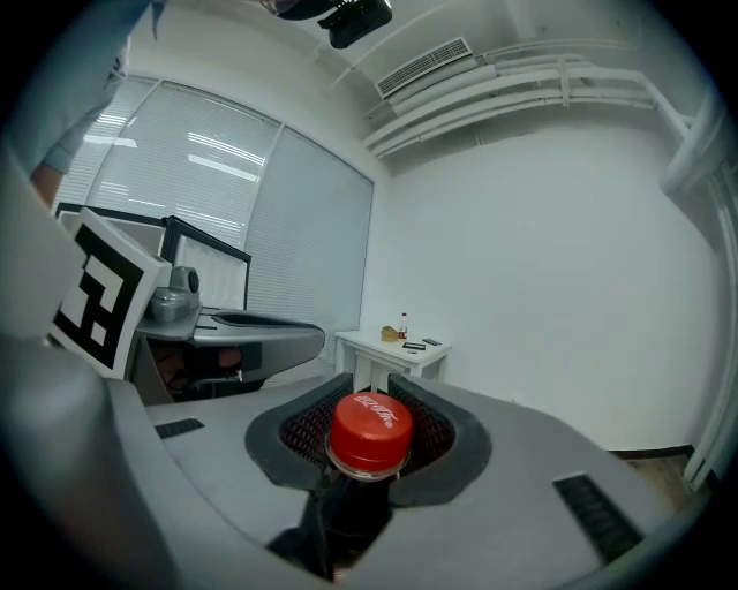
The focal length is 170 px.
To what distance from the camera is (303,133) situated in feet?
3.77

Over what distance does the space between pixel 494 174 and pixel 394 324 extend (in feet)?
5.56

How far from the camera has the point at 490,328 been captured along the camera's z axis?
114.7 cm

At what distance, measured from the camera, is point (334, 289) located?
151.4 cm

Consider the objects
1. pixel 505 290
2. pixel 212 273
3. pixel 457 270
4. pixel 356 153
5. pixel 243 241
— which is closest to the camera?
pixel 212 273

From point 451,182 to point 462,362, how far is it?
1650 millimetres

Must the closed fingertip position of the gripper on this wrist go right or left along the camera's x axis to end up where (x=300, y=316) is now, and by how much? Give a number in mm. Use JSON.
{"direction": "left", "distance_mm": 557}

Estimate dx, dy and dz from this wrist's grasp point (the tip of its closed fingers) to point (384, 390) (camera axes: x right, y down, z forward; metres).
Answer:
(0.132, 1.074, 1.609)

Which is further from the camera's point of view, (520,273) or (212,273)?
(520,273)

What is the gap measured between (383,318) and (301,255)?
3.341 ft

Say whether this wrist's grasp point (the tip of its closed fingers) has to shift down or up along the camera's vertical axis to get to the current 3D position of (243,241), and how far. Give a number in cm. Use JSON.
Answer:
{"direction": "up", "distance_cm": 34.3}

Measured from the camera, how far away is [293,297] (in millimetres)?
1238

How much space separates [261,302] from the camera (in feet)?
3.48

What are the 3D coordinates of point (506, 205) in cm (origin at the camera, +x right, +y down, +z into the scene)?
(108.3, -65.3, 113.1)

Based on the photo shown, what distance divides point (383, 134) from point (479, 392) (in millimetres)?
2567

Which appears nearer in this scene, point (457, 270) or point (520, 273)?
point (520, 273)

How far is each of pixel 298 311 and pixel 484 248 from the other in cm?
155.6

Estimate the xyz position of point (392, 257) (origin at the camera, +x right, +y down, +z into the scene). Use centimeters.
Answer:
(21.0, -30.8, 183.8)

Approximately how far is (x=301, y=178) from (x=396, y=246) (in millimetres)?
1119

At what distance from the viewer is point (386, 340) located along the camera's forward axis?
4.275 ft

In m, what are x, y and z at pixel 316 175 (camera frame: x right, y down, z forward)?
(-0.485, -0.950, 1.310)

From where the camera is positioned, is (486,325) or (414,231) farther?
(414,231)

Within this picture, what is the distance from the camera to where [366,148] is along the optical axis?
1.69 m

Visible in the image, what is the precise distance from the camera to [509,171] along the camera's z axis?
1.10 m

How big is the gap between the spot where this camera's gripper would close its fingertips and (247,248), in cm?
123.4

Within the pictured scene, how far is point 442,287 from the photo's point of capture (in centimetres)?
145.0

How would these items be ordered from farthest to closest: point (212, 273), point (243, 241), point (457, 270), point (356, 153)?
point (356, 153), point (457, 270), point (243, 241), point (212, 273)
